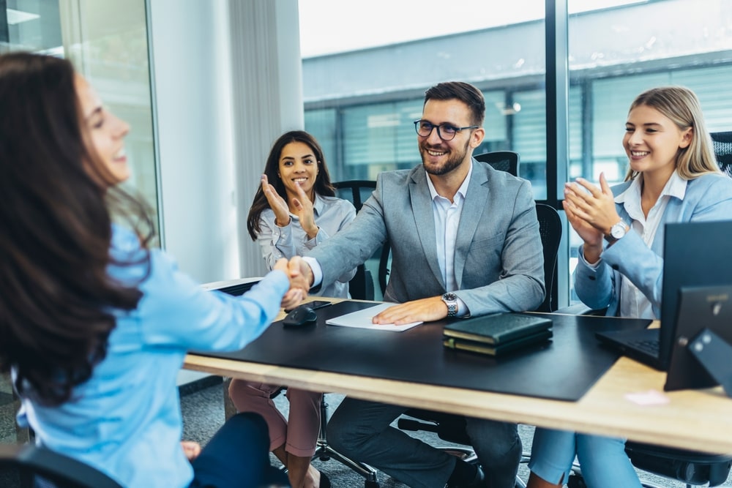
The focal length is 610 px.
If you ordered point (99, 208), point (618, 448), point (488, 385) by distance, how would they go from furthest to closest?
point (618, 448) → point (488, 385) → point (99, 208)

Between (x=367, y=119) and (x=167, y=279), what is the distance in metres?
3.86

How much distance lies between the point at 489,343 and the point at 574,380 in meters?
0.22

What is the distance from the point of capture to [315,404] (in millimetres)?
2160

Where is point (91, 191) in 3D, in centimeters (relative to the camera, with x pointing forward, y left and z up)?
(90, 41, 8)

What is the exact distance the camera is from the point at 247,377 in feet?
4.40

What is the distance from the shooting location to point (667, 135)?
1.96m

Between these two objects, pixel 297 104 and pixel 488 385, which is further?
pixel 297 104

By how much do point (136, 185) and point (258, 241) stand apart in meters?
0.77

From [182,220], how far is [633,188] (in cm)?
250

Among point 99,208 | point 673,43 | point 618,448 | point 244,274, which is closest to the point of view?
point 99,208

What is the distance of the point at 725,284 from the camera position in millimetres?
1114

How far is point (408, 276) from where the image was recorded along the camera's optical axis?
215 centimetres

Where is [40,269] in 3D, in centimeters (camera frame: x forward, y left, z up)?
(88, 47, -4)

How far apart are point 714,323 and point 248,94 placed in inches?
130

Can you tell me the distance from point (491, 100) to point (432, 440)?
2.31 meters

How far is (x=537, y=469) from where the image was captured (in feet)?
5.16

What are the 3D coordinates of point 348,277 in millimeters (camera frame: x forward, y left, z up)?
(2529, 74, -139)

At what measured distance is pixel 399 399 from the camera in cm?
113

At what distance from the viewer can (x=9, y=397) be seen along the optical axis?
2734 millimetres

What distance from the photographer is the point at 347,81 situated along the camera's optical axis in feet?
15.4

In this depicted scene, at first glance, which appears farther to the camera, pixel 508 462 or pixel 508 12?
pixel 508 12

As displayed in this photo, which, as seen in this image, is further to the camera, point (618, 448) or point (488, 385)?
point (618, 448)
